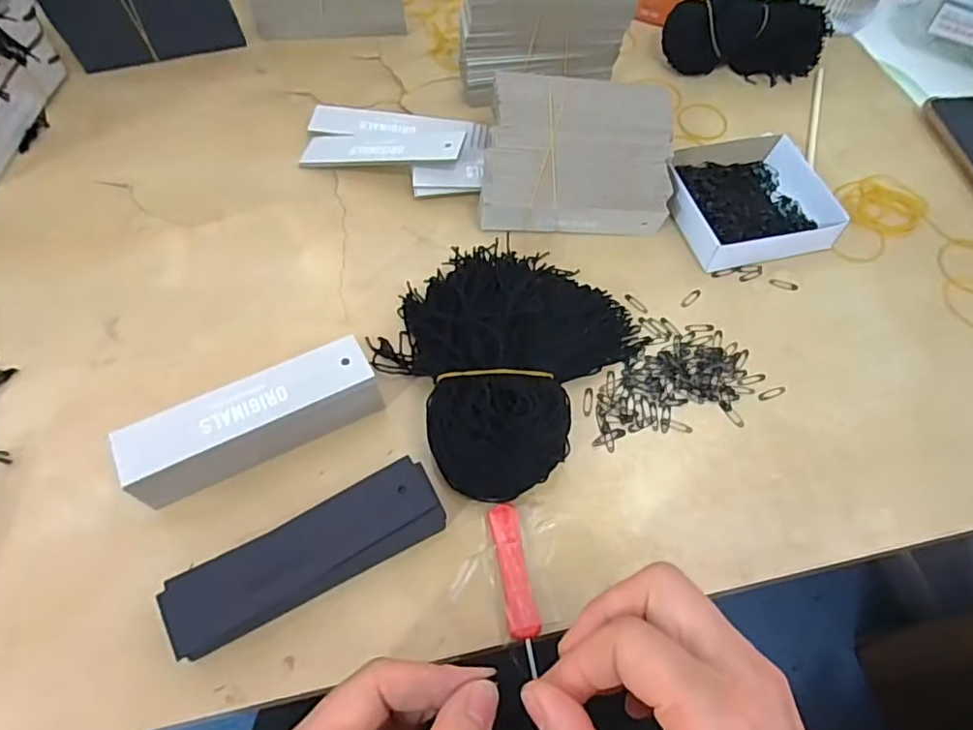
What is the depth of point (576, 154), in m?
0.396
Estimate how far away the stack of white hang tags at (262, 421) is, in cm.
31.5
